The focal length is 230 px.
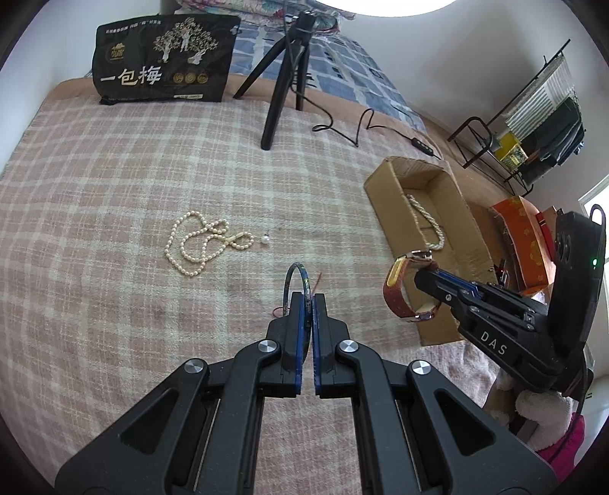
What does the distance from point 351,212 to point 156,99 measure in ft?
1.158

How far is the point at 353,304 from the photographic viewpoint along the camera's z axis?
24.4 cm

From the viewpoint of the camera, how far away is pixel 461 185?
50.53 inches

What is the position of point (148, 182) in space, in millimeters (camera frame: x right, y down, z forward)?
(-175, -65, 212)

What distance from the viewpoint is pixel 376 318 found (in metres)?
0.247

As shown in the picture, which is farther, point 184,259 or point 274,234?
point 274,234

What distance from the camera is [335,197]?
0.305 m

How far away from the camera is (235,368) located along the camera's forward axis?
6.4 centimetres

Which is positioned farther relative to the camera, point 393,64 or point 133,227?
point 393,64

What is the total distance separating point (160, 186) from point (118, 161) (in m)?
0.078

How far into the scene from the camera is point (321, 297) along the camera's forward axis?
113mm

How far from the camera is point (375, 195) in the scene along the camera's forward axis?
31.0 cm

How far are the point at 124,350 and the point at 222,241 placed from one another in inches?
5.70

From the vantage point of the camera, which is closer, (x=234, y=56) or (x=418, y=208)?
(x=418, y=208)

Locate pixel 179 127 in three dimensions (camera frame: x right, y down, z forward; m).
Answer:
(-0.173, -0.155, 0.260)

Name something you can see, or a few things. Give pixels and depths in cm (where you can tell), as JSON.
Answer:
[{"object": "loose pearl earring", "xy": [265, 239], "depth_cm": 23.4}, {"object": "thin pearl necklace", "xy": [202, 244]}, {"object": "thin dark bangle", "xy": [295, 275]}, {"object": "orange box", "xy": [522, 236]}]

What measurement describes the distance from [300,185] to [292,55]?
0.175 m

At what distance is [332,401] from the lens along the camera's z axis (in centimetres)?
18.9
